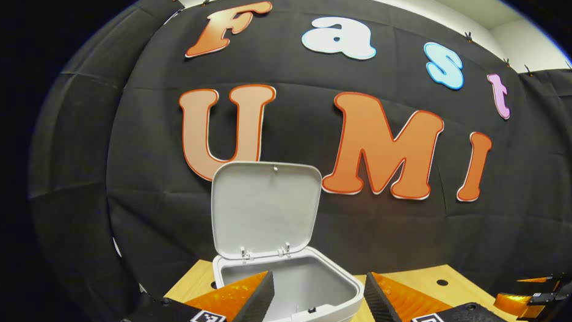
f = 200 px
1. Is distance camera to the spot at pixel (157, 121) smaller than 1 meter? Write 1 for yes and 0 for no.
1
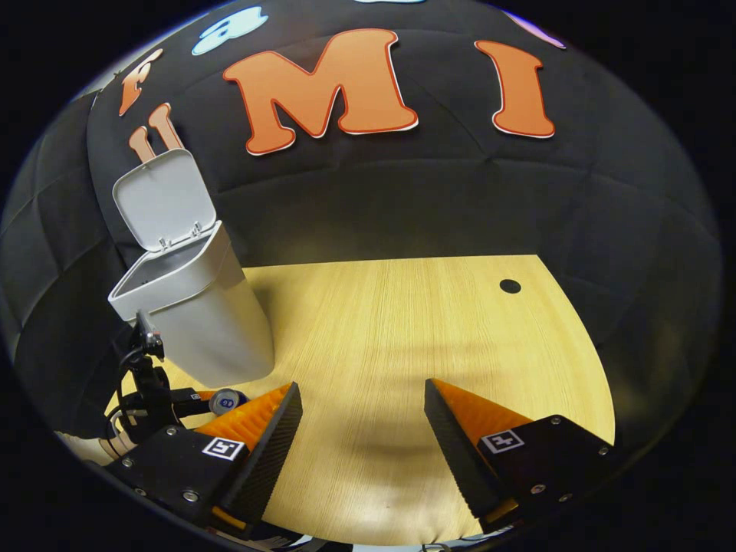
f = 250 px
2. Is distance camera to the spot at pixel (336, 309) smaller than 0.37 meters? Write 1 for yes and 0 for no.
0
